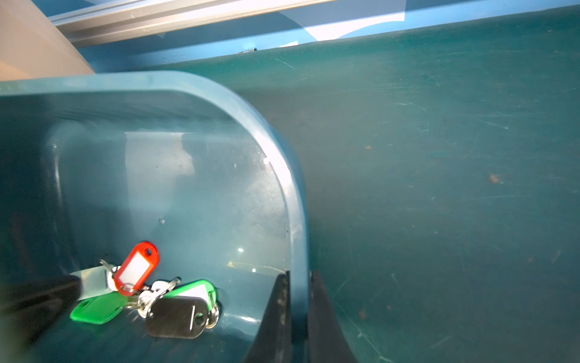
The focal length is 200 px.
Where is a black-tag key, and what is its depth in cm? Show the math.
Pixel: (178, 315)
Endpoints: (147, 316), (207, 318)
Apparent size = sqrt((207 - 147)**2 + (318 - 316)**2) = 60 px
Physical size ~ 4.5 cm
Depth = focal length * physical size / apparent size = 200 * 4.5 / 60 = 15.0 cm
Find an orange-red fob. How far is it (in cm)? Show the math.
Pixel: (142, 261)
Endpoints: (119, 292), (154, 245)
Apparent size = sqrt((154 - 119)**2 + (292 - 245)**2) = 59 px
Physical size ~ 4.5 cm
Depth = focal length * physical size / apparent size = 200 * 4.5 / 59 = 15.3 cm
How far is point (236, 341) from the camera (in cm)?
14.0
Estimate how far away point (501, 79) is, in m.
0.199
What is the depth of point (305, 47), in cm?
28.8
